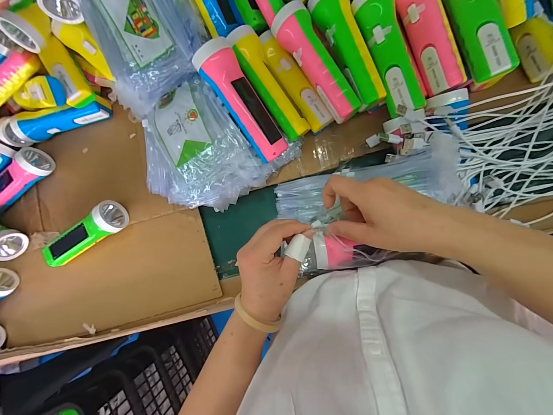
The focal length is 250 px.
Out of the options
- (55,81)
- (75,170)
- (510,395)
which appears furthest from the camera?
(75,170)

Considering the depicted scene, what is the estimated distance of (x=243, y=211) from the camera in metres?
0.450

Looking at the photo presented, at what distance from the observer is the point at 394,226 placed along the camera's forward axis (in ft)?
0.828

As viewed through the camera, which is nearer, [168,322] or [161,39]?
[161,39]

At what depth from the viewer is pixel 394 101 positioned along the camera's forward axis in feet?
1.088

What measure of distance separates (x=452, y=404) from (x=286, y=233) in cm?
18.8

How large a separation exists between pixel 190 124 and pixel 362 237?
0.280 m

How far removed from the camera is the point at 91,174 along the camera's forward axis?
480 mm

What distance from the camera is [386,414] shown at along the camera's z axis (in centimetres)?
17.9

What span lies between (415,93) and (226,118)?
9.76 inches

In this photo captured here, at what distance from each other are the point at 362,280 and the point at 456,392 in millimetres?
148

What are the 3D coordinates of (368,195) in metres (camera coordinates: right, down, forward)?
(0.096, -0.013, 0.267)

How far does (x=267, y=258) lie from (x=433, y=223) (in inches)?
6.49

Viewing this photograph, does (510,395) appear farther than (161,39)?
No

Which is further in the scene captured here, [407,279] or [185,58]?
[185,58]

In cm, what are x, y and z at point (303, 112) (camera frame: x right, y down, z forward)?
(4.1, -14.1, 37.7)

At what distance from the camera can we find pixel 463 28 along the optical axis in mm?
316

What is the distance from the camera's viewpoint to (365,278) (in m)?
0.315

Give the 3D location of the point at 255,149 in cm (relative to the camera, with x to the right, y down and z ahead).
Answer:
(-3.0, -8.2, 35.6)

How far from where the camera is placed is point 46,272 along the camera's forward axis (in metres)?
0.481

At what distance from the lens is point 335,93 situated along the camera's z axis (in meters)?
0.333

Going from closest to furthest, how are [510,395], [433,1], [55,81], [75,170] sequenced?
[510,395] < [433,1] < [55,81] < [75,170]

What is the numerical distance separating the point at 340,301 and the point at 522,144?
319mm
